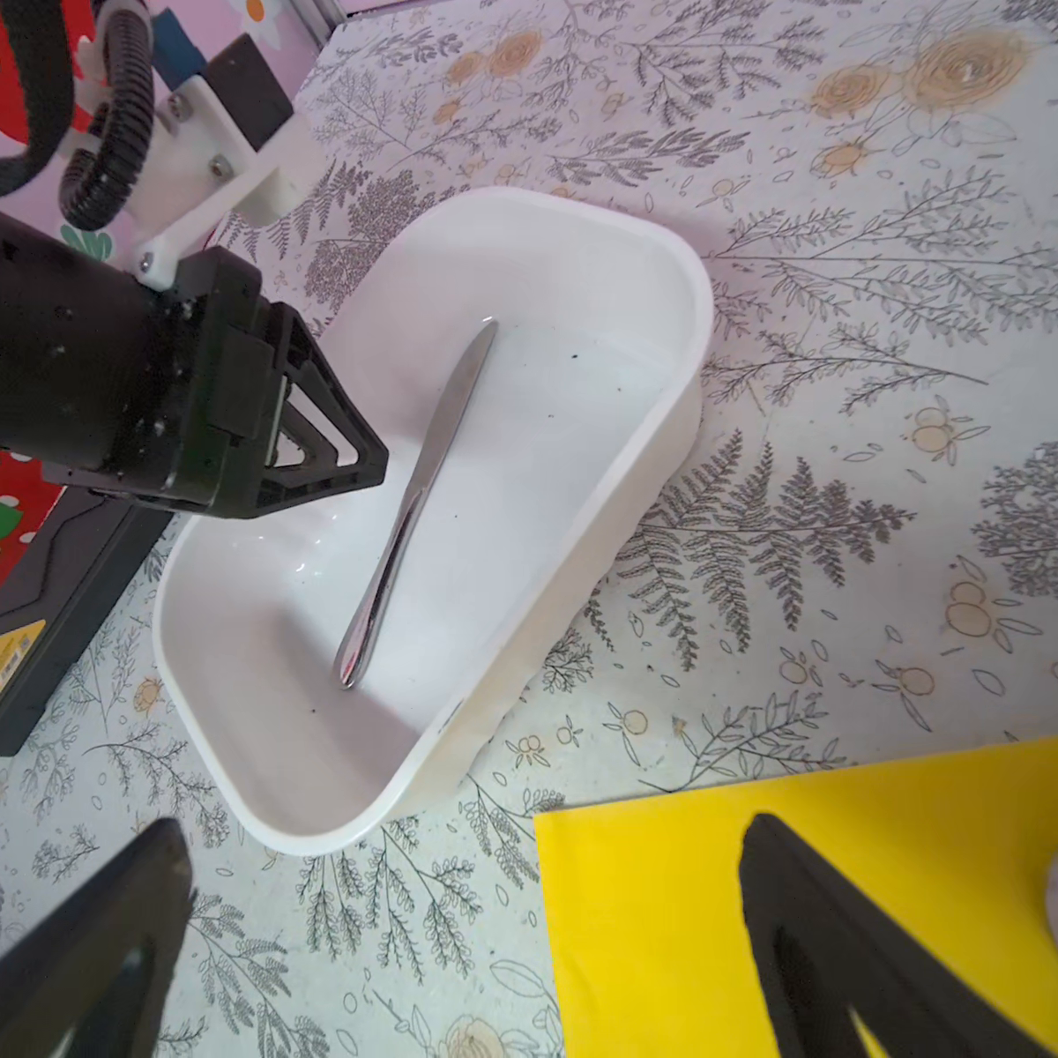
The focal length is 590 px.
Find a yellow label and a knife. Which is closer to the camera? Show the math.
Yellow label: at (19, 641), depth ≈ 37.6 cm
Knife: at (415, 495), depth ≈ 30.1 cm
Compare the depths: 30.1 < 37.6
Closer: knife
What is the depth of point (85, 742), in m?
0.352
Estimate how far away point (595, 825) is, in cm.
21.1
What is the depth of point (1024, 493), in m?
0.190
